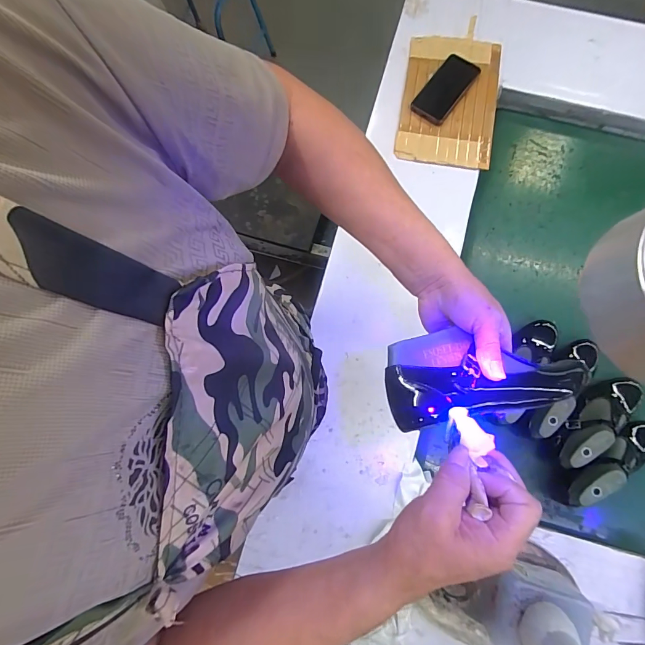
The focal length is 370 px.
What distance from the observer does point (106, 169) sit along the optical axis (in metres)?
0.200

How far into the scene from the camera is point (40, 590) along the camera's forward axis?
0.592 ft

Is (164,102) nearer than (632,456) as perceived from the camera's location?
Yes

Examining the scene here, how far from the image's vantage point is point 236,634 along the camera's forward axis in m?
0.293

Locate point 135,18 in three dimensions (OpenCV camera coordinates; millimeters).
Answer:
(-107, -178, 234)

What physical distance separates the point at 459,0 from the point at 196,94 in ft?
3.048

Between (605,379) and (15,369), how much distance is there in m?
0.864

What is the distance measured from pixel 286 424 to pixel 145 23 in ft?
0.991

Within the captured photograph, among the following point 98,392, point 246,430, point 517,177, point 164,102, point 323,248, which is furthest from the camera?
point 323,248

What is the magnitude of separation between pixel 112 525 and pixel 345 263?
1.896 feet

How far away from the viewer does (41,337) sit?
167 millimetres

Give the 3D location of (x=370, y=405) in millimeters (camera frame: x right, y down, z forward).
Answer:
(91, 150, 659)

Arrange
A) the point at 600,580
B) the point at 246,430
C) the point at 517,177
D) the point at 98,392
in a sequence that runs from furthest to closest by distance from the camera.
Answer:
the point at 517,177, the point at 600,580, the point at 246,430, the point at 98,392

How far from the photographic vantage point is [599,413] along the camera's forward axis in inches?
24.89

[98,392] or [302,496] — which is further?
[302,496]

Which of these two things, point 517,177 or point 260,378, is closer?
point 260,378

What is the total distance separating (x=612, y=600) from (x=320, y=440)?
1.841 ft

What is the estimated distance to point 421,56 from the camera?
82.8 cm

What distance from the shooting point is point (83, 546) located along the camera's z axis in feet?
0.632

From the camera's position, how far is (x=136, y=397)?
203 millimetres

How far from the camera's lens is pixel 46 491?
17.2 cm

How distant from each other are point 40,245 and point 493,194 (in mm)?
847

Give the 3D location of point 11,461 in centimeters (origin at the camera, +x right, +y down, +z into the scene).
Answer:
(-12.0, 5.4, 15.8)
